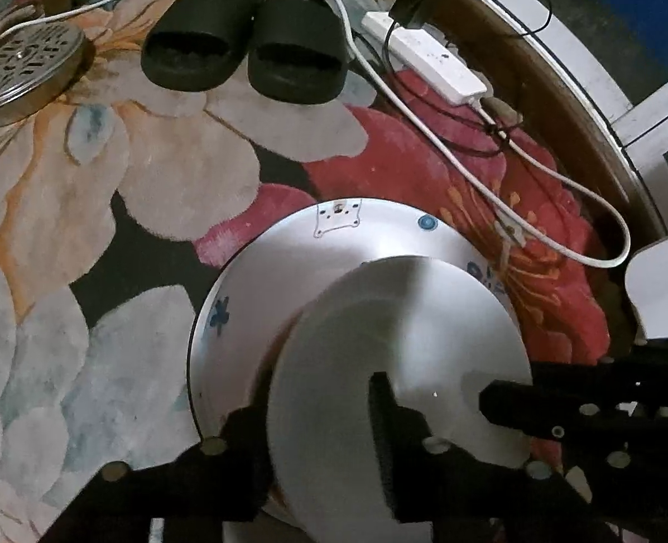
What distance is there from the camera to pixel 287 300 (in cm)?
18.7

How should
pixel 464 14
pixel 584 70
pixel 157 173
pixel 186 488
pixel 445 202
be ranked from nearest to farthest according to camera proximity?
1. pixel 186 488
2. pixel 157 173
3. pixel 445 202
4. pixel 584 70
5. pixel 464 14

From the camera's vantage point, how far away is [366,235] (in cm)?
20.8

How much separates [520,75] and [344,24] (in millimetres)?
317

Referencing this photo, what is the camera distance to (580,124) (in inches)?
15.43

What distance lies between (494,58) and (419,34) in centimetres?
16.3

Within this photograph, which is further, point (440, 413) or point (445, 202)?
point (445, 202)

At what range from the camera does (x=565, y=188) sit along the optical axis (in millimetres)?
423

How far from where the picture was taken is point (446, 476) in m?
0.063

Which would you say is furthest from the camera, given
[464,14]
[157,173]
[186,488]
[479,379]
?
[464,14]

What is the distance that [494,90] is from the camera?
0.459m

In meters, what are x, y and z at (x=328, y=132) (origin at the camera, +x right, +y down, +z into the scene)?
(-0.004, -0.123, 0.288)

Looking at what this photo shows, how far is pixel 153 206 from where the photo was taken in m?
0.212

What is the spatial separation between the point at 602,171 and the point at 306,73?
44.6 cm

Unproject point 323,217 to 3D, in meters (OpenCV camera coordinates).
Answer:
(-0.006, -0.030, 0.190)

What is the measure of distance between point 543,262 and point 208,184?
0.343 metres

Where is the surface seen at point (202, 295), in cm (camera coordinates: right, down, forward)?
(-8.2, 1.4, 20.4)

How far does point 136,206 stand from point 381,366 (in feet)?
0.631

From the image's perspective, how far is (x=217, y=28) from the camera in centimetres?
24.0

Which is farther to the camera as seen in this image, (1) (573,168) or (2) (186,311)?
(1) (573,168)

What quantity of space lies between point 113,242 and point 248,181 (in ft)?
0.350

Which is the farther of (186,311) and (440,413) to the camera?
(186,311)

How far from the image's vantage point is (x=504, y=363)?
0.418 ft
